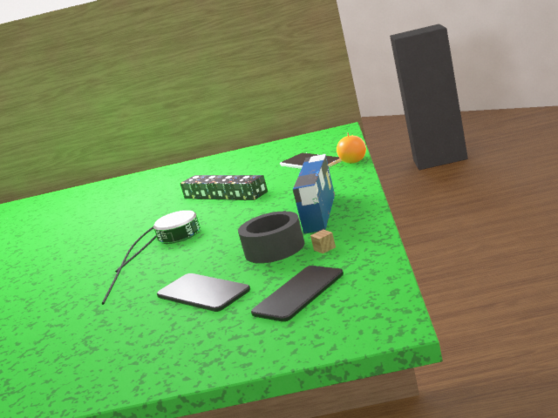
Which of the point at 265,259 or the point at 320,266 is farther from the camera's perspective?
the point at 265,259

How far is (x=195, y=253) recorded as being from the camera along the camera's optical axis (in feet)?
4.34

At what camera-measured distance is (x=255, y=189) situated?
1.53 metres

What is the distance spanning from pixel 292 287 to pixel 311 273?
47mm

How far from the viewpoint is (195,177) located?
5.431 ft

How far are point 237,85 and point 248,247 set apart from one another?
78.9 centimetres

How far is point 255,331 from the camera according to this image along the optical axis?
100.0 cm

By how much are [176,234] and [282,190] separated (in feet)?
0.87

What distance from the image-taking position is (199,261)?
4.216 ft

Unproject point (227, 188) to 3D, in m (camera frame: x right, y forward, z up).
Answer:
(-0.107, 1.557, 0.043)

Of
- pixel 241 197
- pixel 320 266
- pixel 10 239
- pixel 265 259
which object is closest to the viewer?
pixel 320 266

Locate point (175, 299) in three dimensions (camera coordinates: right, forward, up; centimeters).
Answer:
(-15.9, 114.6, -13.9)

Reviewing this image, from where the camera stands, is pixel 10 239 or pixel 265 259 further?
pixel 10 239

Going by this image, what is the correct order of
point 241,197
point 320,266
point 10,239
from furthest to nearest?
point 10,239 > point 241,197 > point 320,266

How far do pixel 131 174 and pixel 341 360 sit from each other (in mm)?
1230

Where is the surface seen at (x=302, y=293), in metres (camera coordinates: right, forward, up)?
(0.033, 1.054, -0.120)

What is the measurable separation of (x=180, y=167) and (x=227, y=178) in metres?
0.38

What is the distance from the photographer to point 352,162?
1.59 meters

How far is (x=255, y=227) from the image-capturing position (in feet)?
4.17

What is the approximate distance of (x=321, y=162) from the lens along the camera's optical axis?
136.4 cm

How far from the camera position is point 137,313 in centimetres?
114.6

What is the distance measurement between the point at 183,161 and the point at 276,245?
0.84 m
